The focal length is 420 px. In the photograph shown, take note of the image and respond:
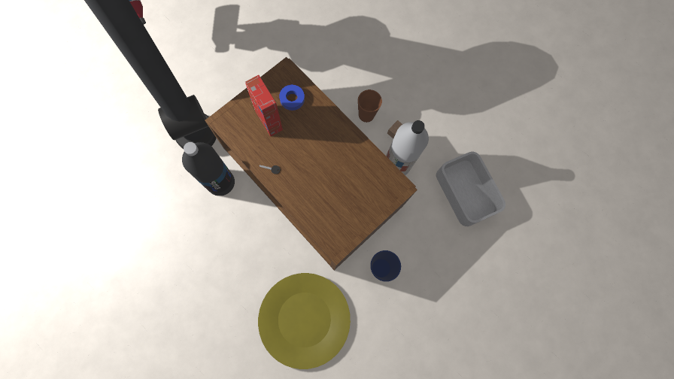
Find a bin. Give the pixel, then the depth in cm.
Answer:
(470,189), 132.9 cm

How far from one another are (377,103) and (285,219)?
0.461 m

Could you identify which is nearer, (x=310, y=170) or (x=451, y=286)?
(x=310, y=170)

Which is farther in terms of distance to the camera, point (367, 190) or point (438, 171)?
point (438, 171)

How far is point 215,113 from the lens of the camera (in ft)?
3.729

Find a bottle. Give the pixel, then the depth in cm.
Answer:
(408, 145), 109.3 cm

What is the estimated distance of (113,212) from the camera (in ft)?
4.191

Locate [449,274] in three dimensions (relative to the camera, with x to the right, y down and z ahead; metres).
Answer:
(0.336, 0.255, 1.264)

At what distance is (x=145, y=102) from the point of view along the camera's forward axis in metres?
1.369

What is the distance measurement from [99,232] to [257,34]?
0.812 m

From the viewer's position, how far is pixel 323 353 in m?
1.185

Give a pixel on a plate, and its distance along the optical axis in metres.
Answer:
(304,321), 1.214 metres

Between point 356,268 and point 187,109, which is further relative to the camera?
point 356,268

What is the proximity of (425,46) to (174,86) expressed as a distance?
0.840 meters

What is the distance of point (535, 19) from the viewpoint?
1494 mm

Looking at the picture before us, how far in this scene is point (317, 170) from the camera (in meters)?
1.107

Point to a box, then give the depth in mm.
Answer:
[264, 104], 970 mm

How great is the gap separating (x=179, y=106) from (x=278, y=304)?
61.5 centimetres

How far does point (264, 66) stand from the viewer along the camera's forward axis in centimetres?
141.4

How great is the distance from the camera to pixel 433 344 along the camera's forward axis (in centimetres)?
121.3

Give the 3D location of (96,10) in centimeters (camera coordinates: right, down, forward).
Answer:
(-47.8, -35.5, 84.0)
